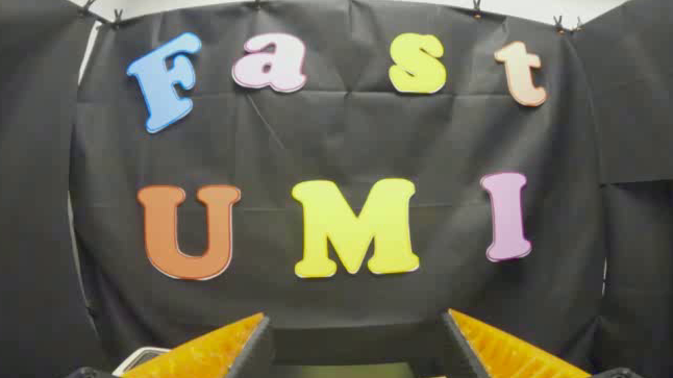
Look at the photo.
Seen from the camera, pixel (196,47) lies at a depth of 0.973 metres.
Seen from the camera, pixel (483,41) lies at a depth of 1.011 metres.
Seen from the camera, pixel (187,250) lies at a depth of 0.889 metres.
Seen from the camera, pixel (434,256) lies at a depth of 0.922 metres.
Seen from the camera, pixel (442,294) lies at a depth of 0.904 metres.
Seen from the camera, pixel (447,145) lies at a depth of 0.964 metres.
